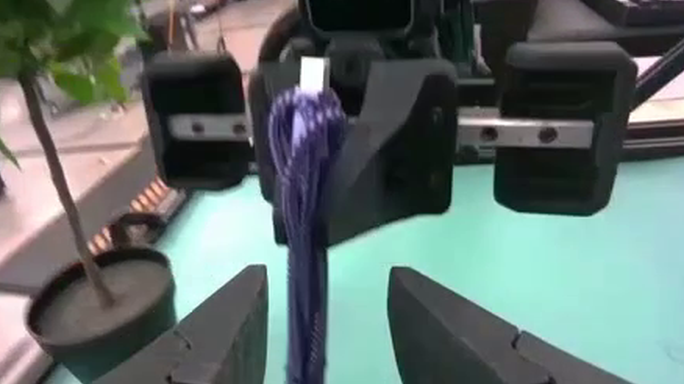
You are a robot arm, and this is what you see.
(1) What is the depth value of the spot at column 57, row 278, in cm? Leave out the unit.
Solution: 42.5
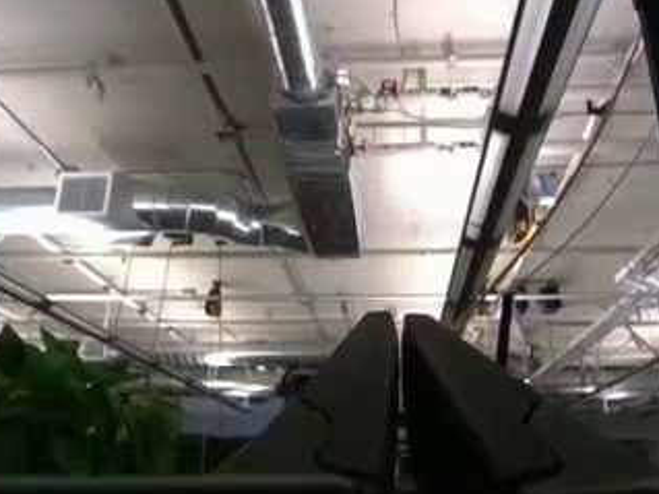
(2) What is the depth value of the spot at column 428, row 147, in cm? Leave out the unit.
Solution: 333.4
